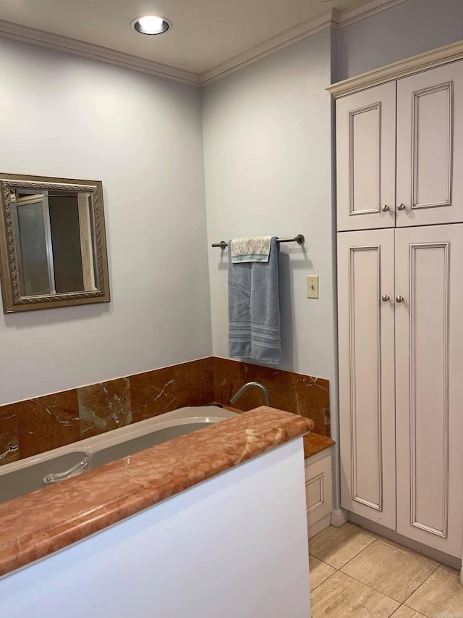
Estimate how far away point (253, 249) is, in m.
2.51
